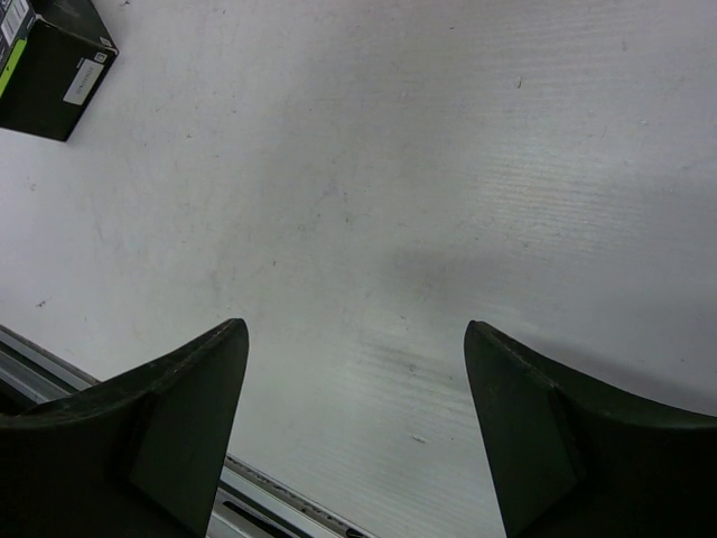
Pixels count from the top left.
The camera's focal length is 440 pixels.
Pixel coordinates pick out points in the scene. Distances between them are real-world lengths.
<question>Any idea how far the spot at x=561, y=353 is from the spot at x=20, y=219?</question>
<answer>0.460 m</answer>
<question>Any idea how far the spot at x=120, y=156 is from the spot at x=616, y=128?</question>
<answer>0.318 m</answer>
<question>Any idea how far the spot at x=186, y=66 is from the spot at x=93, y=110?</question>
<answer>0.110 m</answer>
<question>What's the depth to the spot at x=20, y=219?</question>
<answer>0.403 m</answer>
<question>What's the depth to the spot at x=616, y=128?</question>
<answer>0.164 m</answer>
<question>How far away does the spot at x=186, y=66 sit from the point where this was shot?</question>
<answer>0.289 m</answer>
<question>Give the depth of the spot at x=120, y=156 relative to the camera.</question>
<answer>0.325 m</answer>
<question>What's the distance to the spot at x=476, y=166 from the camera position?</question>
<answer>0.191 m</answer>
